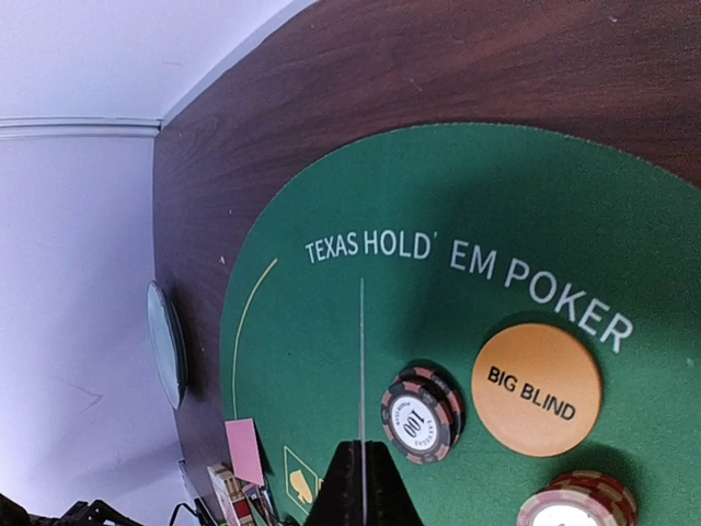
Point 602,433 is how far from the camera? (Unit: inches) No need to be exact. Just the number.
4
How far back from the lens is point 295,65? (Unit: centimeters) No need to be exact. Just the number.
21
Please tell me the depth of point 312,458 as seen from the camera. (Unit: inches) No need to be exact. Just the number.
9
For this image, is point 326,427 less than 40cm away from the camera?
Yes.
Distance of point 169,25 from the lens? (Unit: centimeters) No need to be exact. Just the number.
26
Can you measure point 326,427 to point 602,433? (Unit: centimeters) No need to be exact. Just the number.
16
